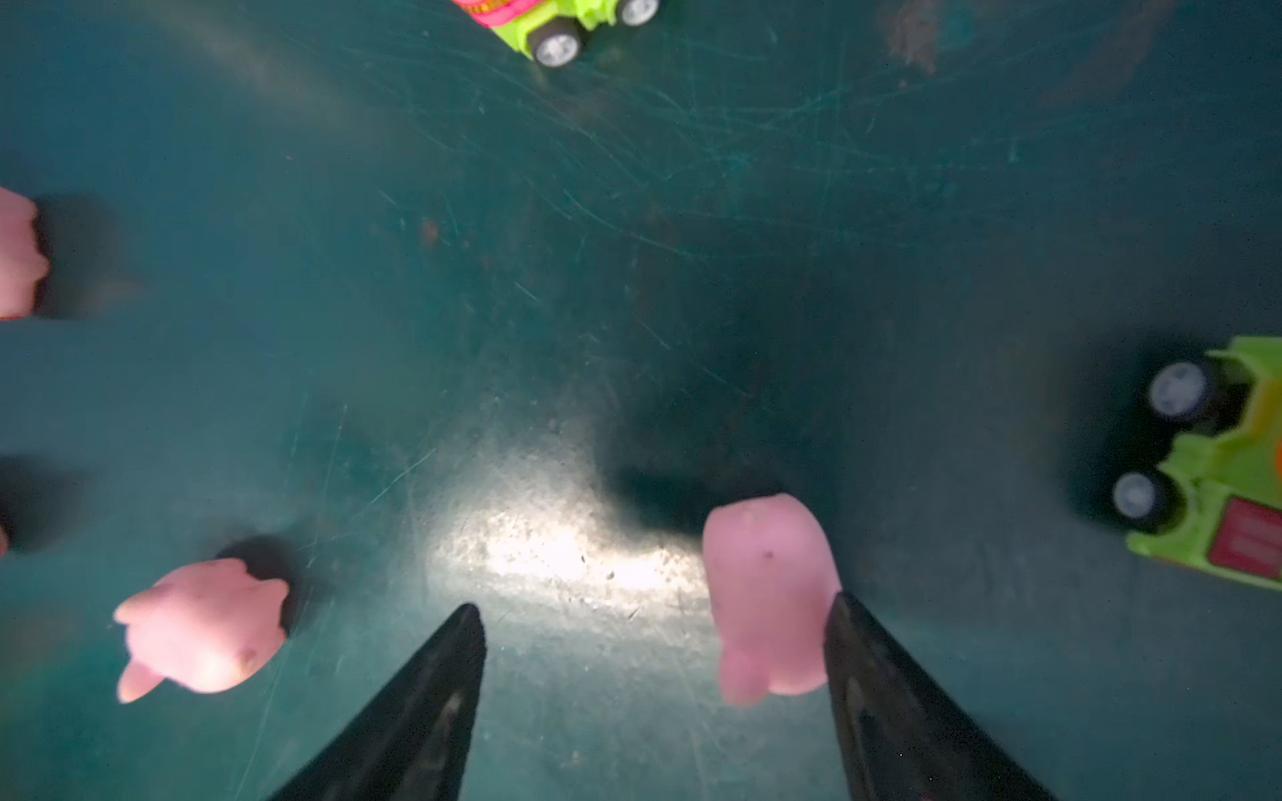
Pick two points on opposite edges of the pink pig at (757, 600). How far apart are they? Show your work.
Actual span ≈ 2.8 cm
Edge pixels: (712, 606), (839, 590)
Span in the image = √((839 − 712)² + (606 − 590)²) = 128 px
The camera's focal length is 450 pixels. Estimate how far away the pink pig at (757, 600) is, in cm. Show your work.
Distance from the camera = focal length × actual span ÷ span in the image = 450 × 2.8 ÷ 128 = 9.8 cm
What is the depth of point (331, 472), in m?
0.15
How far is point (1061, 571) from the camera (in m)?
0.11
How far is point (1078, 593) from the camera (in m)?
0.11
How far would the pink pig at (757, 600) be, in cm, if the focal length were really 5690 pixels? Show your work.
Distance from the camera = focal length × actual span ÷ span in the image = 5690 × 2.8 ÷ 128 = 124.5 cm
